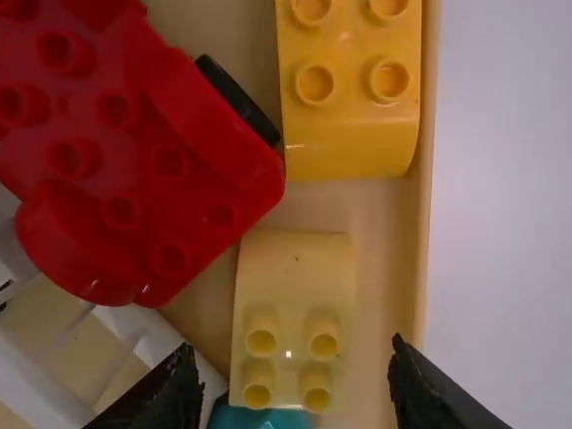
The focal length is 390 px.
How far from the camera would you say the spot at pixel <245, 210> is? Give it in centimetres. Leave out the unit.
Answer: 9.1
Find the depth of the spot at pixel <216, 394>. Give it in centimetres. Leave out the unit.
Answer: 12.4
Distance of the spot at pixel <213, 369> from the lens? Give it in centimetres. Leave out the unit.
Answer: 12.7
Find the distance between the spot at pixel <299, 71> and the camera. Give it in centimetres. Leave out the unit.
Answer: 8.4
